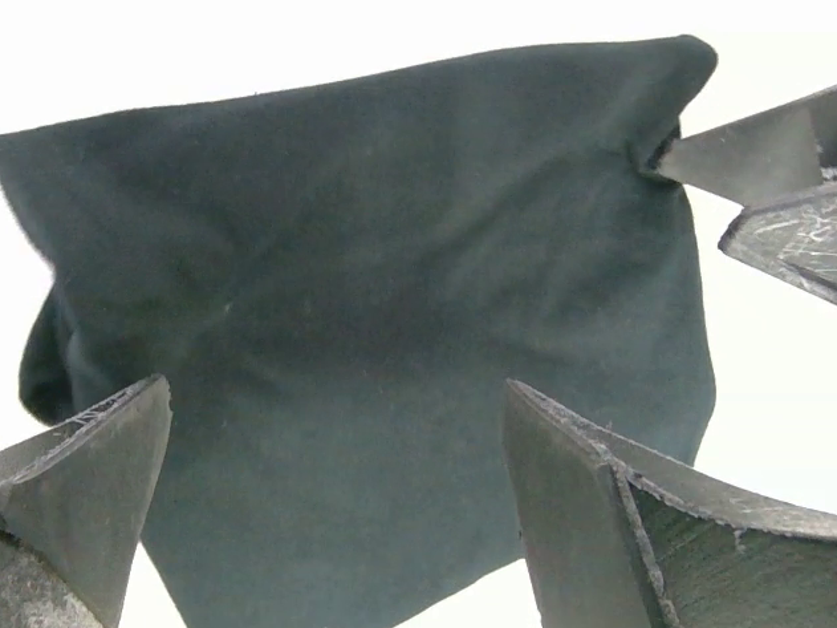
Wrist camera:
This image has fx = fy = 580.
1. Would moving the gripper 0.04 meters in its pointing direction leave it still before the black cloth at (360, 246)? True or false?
true
